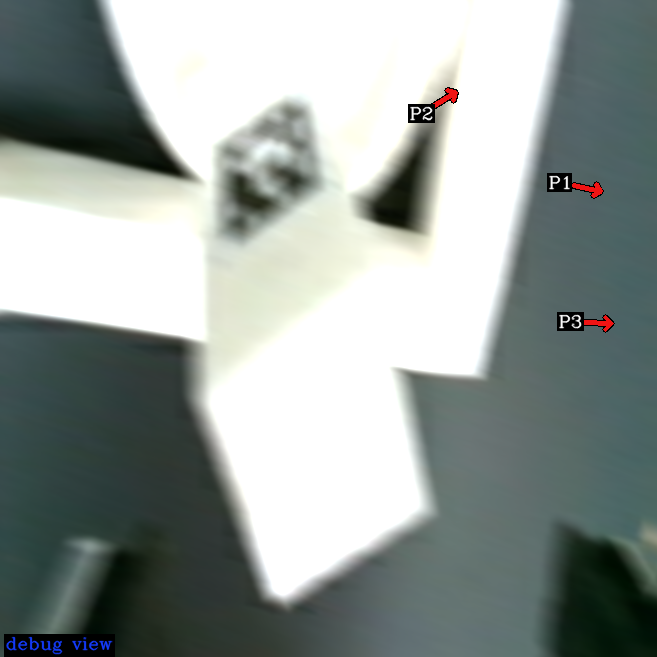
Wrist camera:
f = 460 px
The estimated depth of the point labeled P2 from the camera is 0.16 m.
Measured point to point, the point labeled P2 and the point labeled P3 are 0.12 m apart.
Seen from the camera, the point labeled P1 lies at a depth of 0.20 m.
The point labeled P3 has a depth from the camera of 0.22 m.
